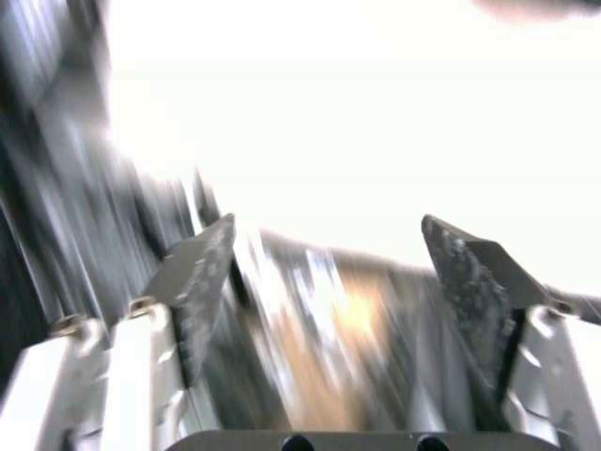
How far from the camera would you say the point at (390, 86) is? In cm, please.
The depth is 37.9 centimeters.
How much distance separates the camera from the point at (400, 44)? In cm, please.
Close to 38.2 centimeters.
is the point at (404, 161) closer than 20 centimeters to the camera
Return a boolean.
false
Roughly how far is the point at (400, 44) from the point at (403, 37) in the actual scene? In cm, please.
Roughly 0.8 centimeters in a straight line.
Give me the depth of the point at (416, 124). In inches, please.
I'd estimate 14.5 inches.
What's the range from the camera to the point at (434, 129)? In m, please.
I'd say 0.366 meters.
